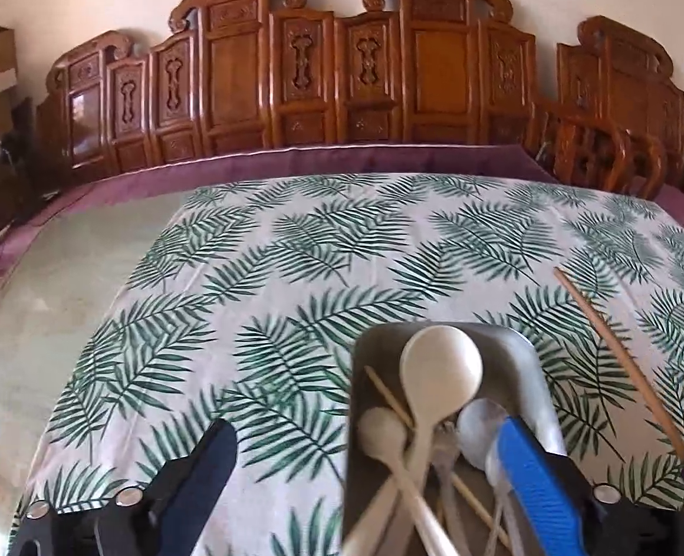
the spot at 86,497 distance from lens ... 18.3 centimeters
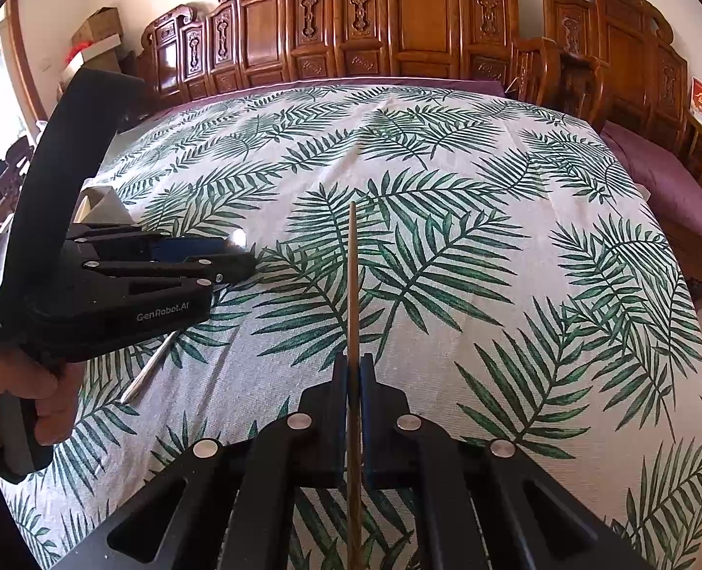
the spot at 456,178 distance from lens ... 23.9 centimeters
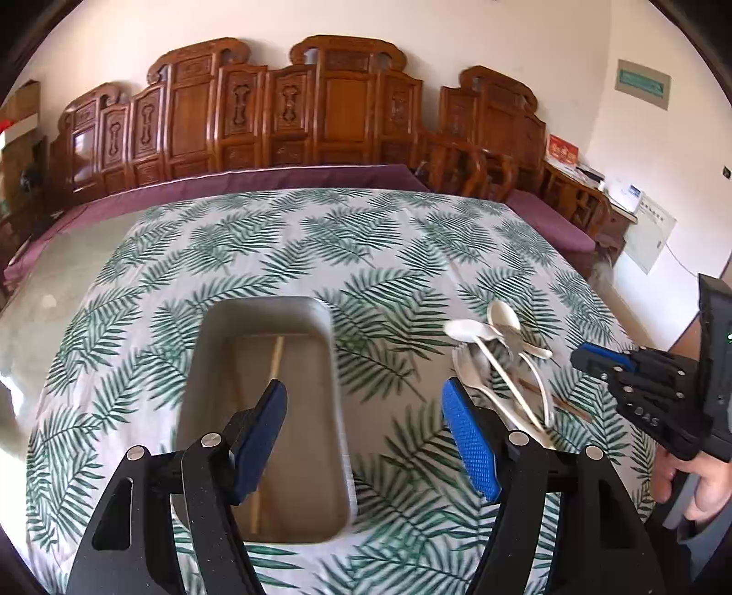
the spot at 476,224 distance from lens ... 56.2 centimeters
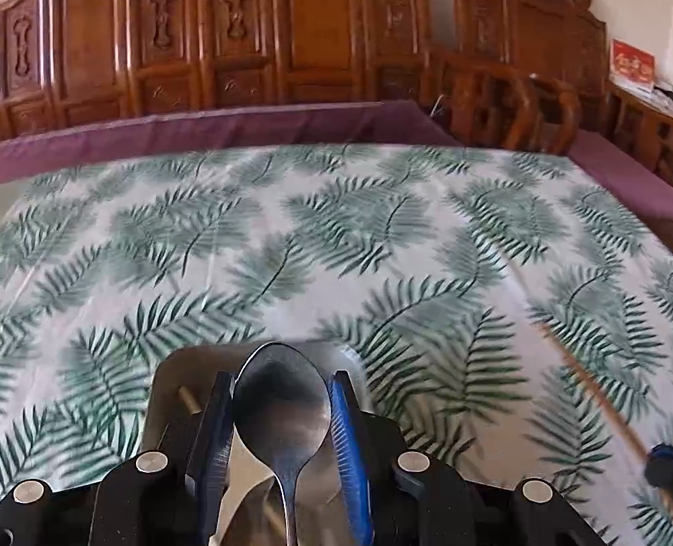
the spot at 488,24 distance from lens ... 113.6 centimeters
